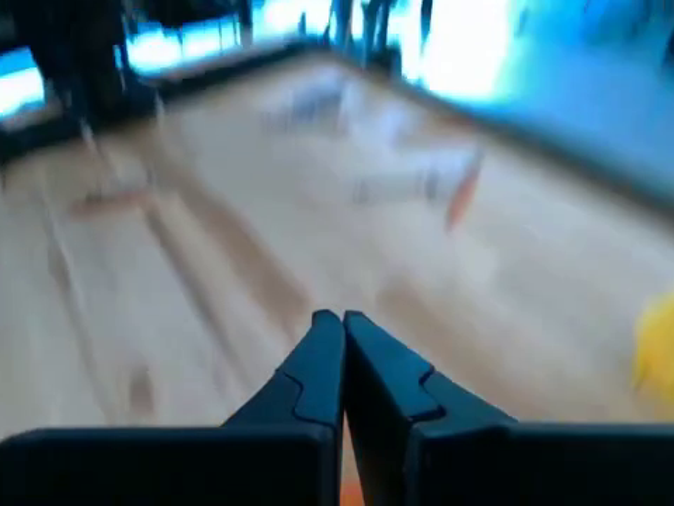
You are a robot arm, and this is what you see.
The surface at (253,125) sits 0.62 m from the camera.
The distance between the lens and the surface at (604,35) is 2.92 m.
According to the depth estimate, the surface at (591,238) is 0.43 m from the camera.
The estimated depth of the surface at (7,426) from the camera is 0.32 m.
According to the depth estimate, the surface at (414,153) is 0.55 m from the camera.
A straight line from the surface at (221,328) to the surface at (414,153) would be 0.31 m long.
